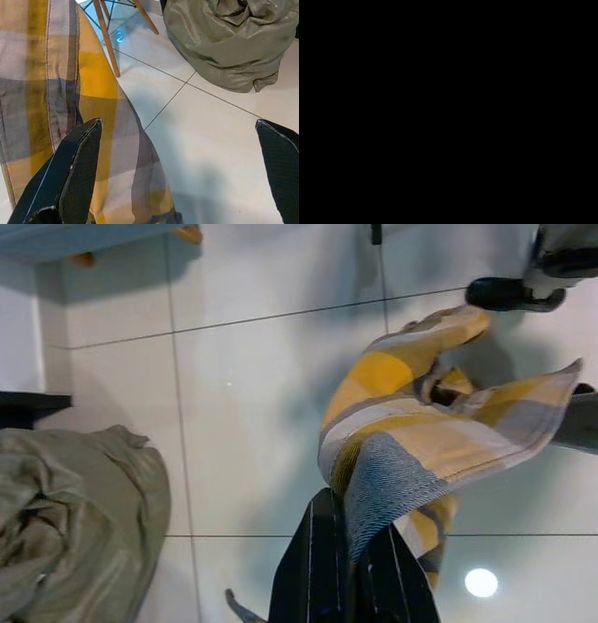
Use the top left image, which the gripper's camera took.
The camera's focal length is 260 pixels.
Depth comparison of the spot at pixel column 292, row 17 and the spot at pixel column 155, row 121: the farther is the spot at pixel column 155, row 121.
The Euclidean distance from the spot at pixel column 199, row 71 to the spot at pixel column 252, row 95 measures 24.7 centimeters.
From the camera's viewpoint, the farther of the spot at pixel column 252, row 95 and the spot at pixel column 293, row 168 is the spot at pixel column 252, row 95.
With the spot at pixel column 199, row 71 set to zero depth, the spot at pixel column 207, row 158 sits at -19.9 centimeters.
